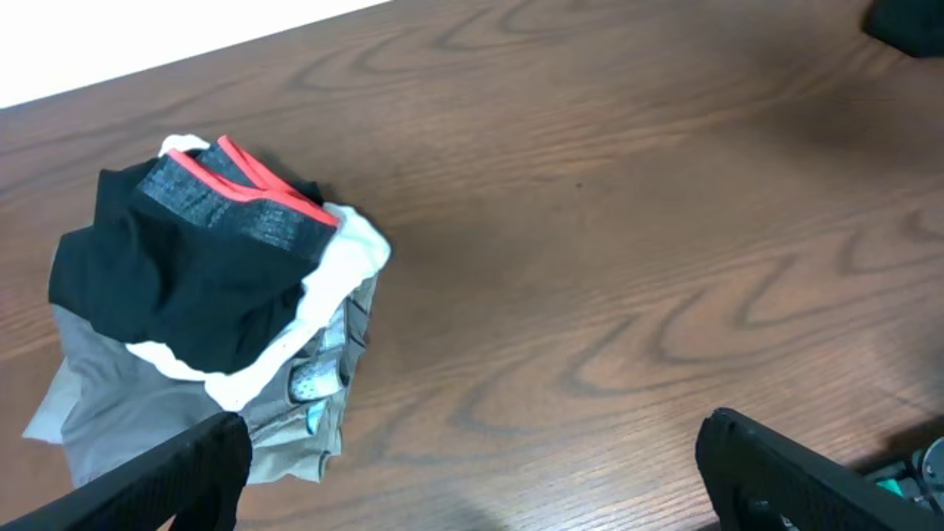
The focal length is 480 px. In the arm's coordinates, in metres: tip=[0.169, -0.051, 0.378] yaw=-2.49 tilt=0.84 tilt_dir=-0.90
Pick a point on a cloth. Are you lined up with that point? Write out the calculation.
Cloth: pixel (145, 278)
Where the gripper would land if lowered vertically: (477, 454)
Gap right in the picture ≈ -0.261 m
Gap up in the picture ≈ 0.123 m
Picture right, in the arm's axes = (cos(yaw), sin(yaw)) = (cos(-2.49), sin(-2.49)) = (-0.795, -0.606)
Picture up, in the arm's axes = (-sin(yaw), cos(yaw)) = (0.606, -0.795)
Move = gap right × picture right + gap up × picture up = -0.261 × (-0.795, -0.606) + 0.123 × (0.606, -0.795) = (0.282, 0.060) m
New position = tip + move = (0.169, -0.051) + (0.282, 0.060) = (0.451, 0.009) m
Length of the move = √(0.282² + 0.060²) = 0.288 m
Lined up (within 0.02 m)? 0.288 ≥ 0.02, so no
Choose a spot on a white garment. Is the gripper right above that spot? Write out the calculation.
White garment: pixel (356, 255)
Where the gripper would land if lowered vertically: (477, 454)
Gap right in the picture ≈ -0.120 m
Gap up in the picture ≈ 0.178 m
Picture right, in the arm's axes = (cos(yaw), sin(yaw)) = (cos(-2.49), sin(-2.49)) = (-0.795, -0.606)
Picture up, in the arm's axes = (-sin(yaw), cos(yaw)) = (0.606, -0.795)
Move = gap right × picture right + gap up × picture up = -0.120 × (-0.795, -0.606) + 0.178 × (0.606, -0.795) = (0.203, -0.069) m
New position = tip + move = (0.169, -0.051) + (0.203, -0.069) = (0.372, -0.120) m
Length of the move = √(0.203² + (-0.069)²) = 0.214 m
Lined up (within 0.02 m)? 0.214 ≥ 0.02, so no
